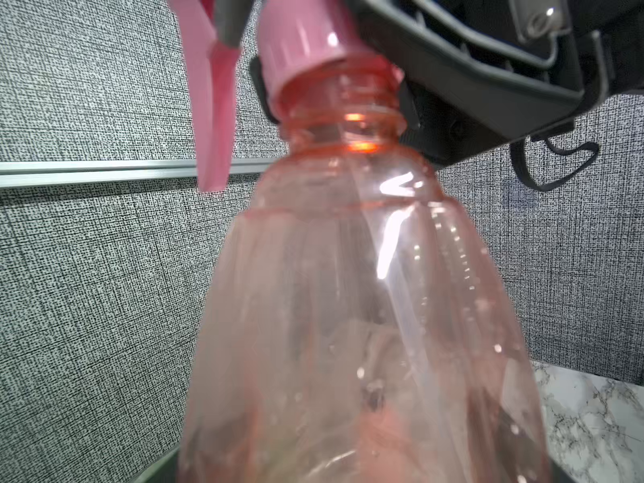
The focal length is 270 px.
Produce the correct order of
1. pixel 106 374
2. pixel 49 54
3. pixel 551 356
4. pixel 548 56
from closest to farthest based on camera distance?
pixel 548 56 → pixel 49 54 → pixel 106 374 → pixel 551 356

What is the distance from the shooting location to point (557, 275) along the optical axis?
20.34 inches

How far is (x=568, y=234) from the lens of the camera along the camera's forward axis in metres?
0.491

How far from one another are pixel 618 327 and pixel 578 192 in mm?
267

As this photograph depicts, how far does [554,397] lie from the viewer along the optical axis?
1.426ft

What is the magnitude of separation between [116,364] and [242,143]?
1.479 feet

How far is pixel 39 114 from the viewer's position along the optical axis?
1.349 ft

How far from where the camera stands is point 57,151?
0.425 meters

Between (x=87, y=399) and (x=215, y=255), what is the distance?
28.3cm

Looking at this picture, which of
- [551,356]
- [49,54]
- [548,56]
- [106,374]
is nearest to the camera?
[548,56]

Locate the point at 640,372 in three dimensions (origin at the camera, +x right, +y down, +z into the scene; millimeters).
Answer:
(635, 245, 456)

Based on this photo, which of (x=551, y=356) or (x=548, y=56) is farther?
(x=551, y=356)

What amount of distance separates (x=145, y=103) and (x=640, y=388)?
3.234 feet

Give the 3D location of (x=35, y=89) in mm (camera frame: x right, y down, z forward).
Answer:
(-377, -189, 408)

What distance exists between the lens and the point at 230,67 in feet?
0.224

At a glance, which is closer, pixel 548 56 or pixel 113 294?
pixel 548 56

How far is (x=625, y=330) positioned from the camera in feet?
1.508

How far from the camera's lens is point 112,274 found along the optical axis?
47.6cm

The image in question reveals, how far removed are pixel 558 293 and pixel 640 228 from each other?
6.89 inches

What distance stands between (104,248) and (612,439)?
83.3 centimetres

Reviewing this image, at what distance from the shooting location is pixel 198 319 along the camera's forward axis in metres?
0.580

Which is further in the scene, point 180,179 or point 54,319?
point 180,179

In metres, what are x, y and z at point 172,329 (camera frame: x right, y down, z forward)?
(-0.279, 0.158, 0.544)
